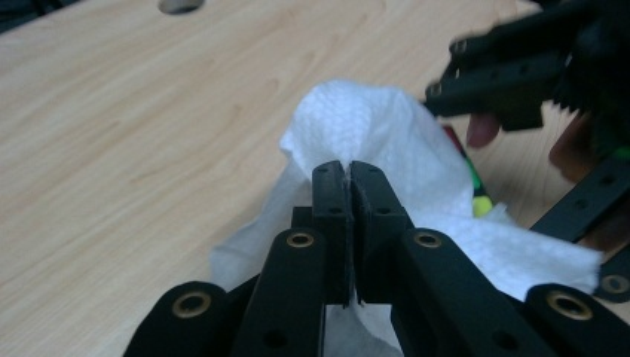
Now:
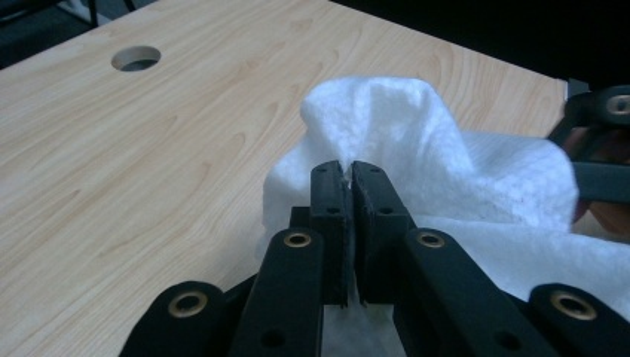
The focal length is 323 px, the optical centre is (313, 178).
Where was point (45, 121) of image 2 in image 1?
[95, 57]
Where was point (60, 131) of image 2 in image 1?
[107, 67]
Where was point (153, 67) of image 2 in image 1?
[197, 12]
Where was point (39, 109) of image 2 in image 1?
[91, 46]
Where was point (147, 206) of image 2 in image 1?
[178, 140]
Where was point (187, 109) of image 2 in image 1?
[225, 53]
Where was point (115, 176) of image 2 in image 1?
[151, 111]
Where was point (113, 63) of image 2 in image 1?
[160, 7]
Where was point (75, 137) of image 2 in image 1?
[119, 73]
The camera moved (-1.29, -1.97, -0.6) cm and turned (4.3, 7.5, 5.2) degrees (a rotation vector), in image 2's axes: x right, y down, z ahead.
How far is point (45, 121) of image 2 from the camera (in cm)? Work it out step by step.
Same point in image 1: (95, 57)
Lens distortion: small
Without the rotation = (95, 57) rotated by (-4.3, -7.5, -5.2) degrees = (23, 96)
Shift in y = 96 - 121 = -25 px
Pixels from centre = 96 - 178 = -82 px
Depth = (focal length * move down - pixels from centre * move ahead) / shift = (323 * (-1.97) - (-82) * (-0.6)) / (-25) = (-636.31 - 49.2) / (-25) = -685.51 / (-25) = 27.4 cm
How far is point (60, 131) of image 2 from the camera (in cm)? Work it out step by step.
Same point in image 1: (107, 67)
Lens distortion: small
Without the rotation = (107, 67) rotated by (-4.3, -7.5, -5.2) degrees = (38, 106)
Shift in y = 106 - 131 = -25 px
Pixels from centre = 106 - 178 = -72 px
Depth = (focal length * move down - pixels from centre * move ahead) / shift = (323 * (-1.97) - (-72) * (-0.6)) / (-25) = (-636.31 - 43.2) / (-25) = -679.51 / (-25) = 27.2 cm
